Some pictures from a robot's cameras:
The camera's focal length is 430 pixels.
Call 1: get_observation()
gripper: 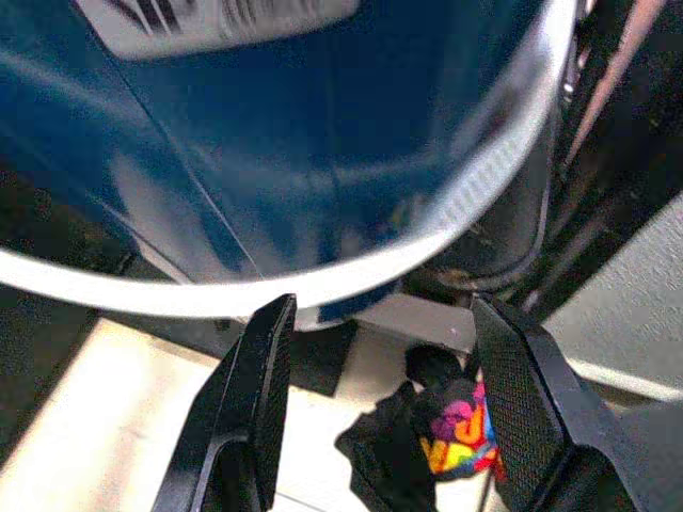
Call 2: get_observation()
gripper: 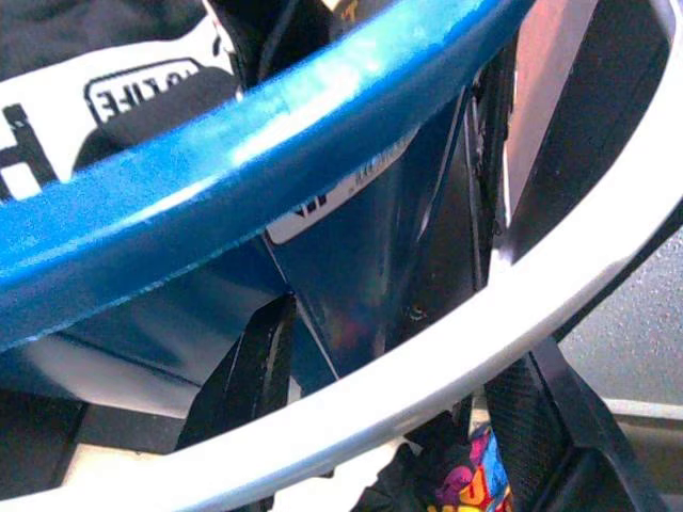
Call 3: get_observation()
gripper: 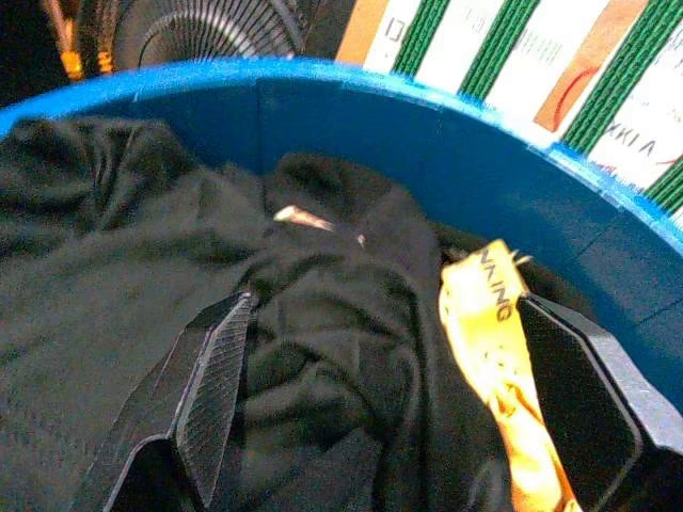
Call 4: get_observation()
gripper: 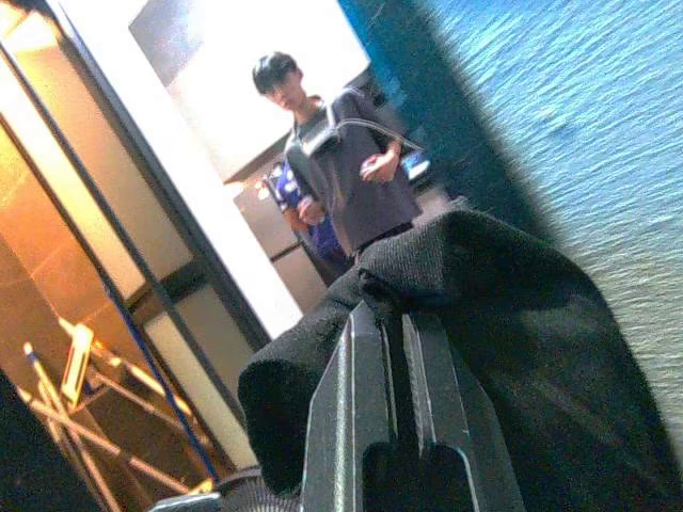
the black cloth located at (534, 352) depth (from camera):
10.0 cm
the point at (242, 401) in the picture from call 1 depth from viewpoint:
7.2 cm
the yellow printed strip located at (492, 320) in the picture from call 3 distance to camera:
16.5 cm
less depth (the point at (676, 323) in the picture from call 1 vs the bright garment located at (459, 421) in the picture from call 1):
the point at (676, 323) in the picture from call 1
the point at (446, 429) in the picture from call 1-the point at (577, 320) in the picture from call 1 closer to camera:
the point at (577, 320) in the picture from call 1
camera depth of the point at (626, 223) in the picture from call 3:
19.4 cm
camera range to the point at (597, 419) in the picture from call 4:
9.5 cm
